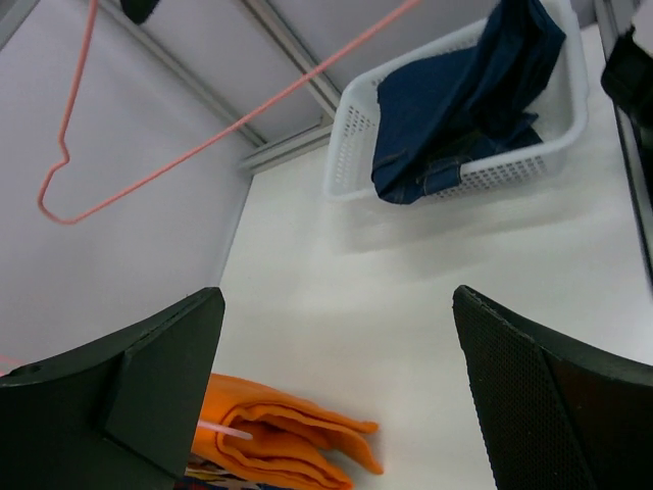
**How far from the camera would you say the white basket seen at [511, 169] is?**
18.8 in

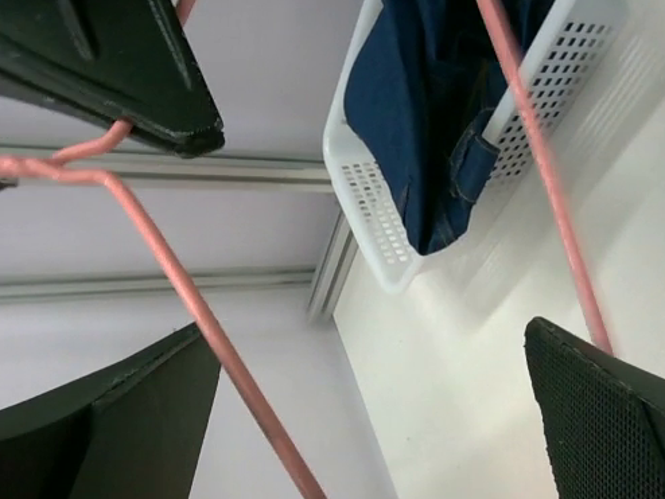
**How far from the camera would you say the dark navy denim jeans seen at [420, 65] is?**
16.2 in

